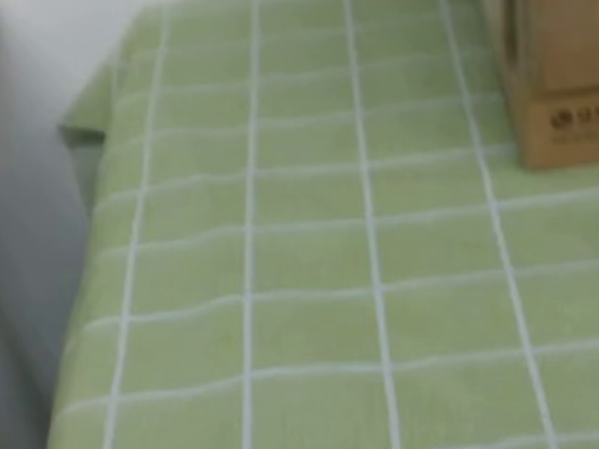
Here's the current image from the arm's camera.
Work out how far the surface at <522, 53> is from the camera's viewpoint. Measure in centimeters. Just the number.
42.0
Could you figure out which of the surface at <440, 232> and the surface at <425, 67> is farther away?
surface at <425, 67>
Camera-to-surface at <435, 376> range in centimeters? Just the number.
37.9
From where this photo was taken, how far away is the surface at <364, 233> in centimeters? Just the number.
44.2
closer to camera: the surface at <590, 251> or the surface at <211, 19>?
surface at <590, 251>
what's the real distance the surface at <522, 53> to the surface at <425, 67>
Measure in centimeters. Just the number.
11.2
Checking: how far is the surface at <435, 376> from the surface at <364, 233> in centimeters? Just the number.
8.1
